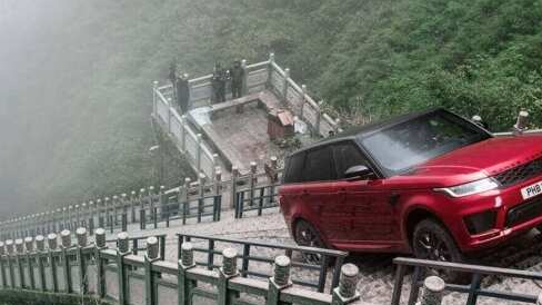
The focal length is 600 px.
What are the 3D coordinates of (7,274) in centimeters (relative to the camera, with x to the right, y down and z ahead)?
(-710, 328, 1627)

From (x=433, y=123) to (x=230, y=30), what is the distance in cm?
2538

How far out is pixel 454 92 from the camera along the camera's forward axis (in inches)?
596

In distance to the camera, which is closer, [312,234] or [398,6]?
[312,234]

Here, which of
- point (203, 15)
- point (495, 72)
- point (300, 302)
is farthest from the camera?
point (203, 15)

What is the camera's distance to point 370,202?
7636 mm

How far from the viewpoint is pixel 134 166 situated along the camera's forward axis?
25.8 m

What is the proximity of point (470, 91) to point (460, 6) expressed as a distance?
8.31 metres

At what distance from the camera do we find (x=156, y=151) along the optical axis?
25279 mm

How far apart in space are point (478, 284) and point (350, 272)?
123 cm

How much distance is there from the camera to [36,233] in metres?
25.3

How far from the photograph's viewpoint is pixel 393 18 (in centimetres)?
2479

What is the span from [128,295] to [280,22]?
2311cm

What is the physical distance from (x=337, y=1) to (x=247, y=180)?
624 inches

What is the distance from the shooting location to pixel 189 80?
81.6ft

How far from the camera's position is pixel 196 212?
19.3 m

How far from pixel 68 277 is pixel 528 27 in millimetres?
14848

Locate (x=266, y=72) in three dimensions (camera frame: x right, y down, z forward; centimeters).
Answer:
(-21, -332, 2530)

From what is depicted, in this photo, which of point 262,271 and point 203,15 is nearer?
point 262,271

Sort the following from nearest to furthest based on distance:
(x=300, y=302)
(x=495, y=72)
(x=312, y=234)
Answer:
(x=300, y=302) < (x=312, y=234) < (x=495, y=72)

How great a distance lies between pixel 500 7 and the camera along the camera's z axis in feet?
65.5

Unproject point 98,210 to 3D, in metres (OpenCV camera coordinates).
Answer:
(-6.48, 2.19, 22.66)

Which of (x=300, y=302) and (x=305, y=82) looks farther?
(x=305, y=82)
